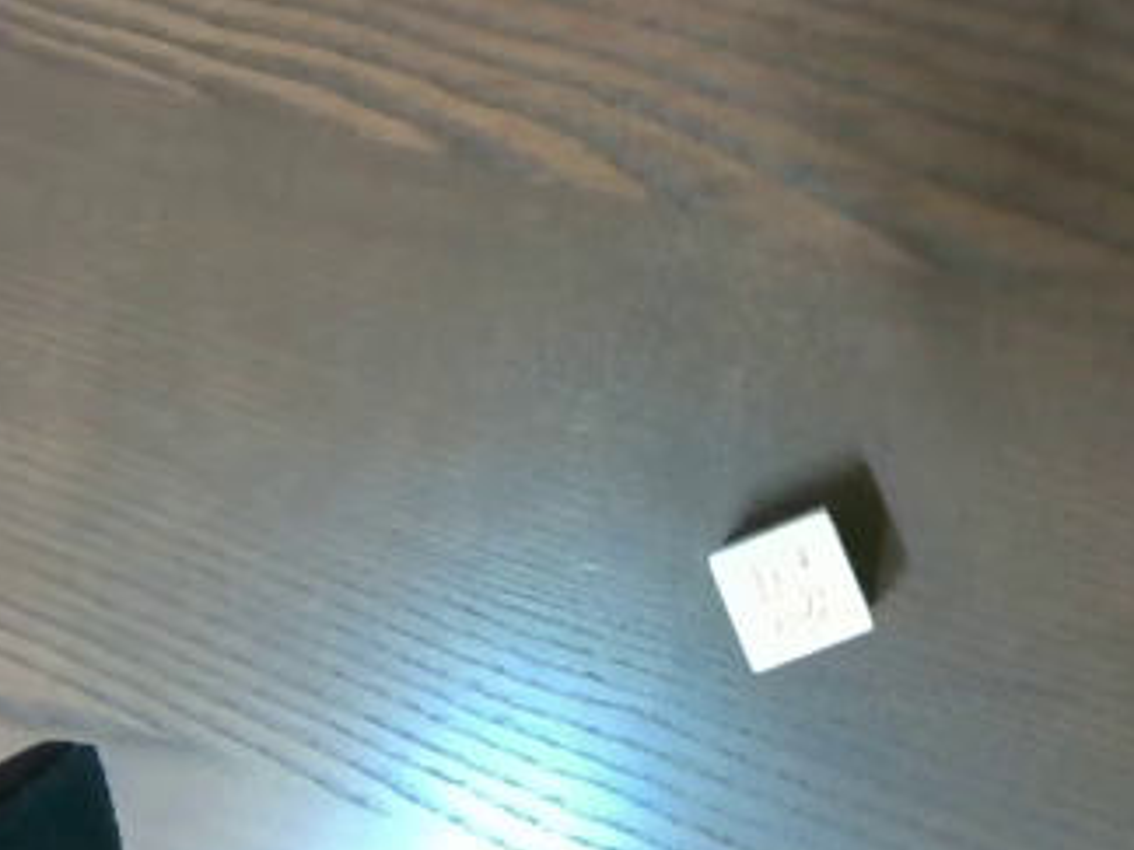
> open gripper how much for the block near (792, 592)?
3.0 centimetres
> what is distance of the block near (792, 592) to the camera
27.0 centimetres
